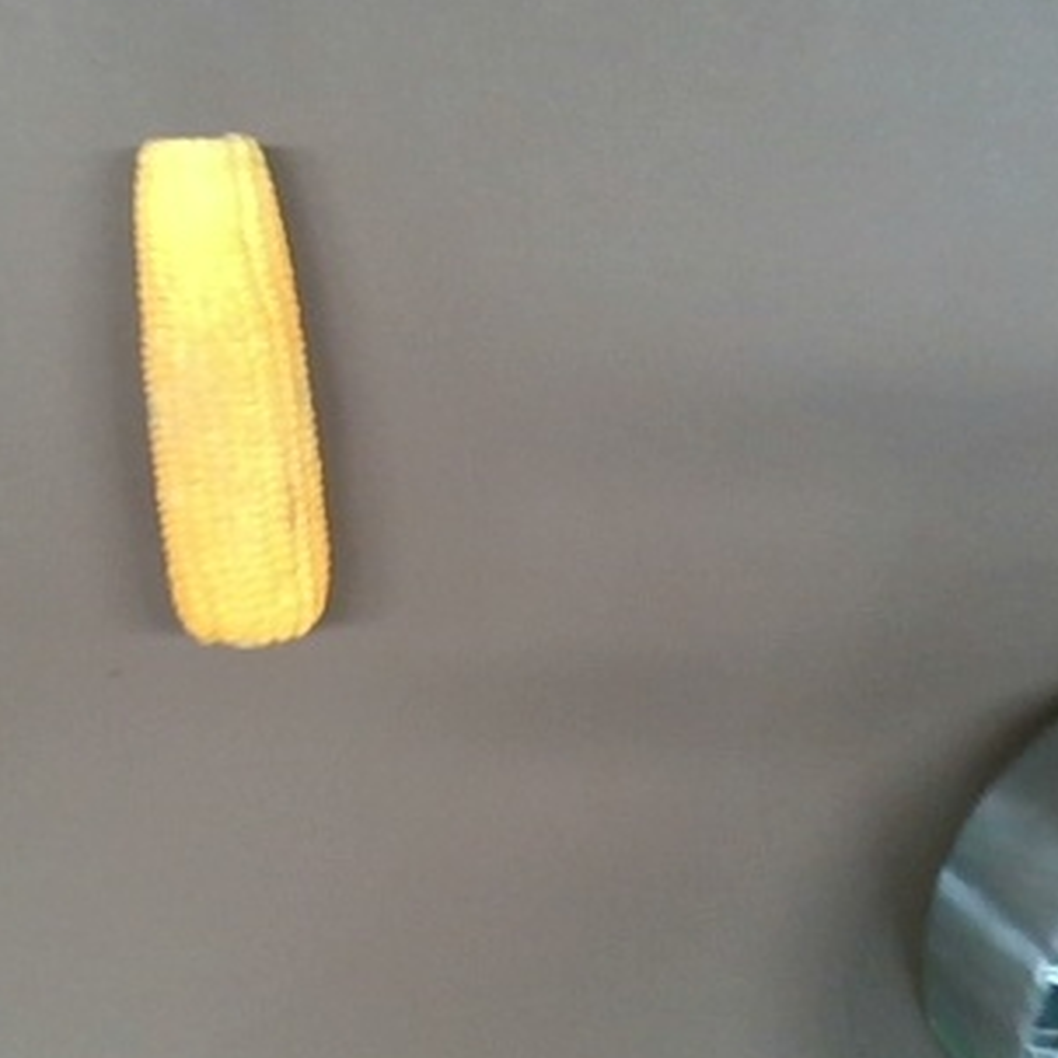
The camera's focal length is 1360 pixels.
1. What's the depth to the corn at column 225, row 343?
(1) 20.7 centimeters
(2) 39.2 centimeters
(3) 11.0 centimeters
2
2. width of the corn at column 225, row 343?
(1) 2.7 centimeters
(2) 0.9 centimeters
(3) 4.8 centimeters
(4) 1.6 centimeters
3
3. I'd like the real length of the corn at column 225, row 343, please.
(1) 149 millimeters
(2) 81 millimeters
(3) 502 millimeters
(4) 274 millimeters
1
